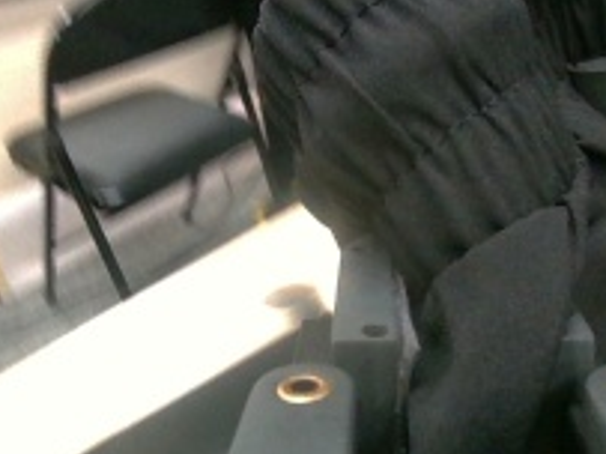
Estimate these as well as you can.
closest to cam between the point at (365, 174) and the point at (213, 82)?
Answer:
point at (365, 174)
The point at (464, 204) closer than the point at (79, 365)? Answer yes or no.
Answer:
Yes
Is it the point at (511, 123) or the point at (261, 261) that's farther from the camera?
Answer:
point at (261, 261)
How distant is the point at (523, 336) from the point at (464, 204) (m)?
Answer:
0.023
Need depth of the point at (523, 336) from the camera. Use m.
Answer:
0.084
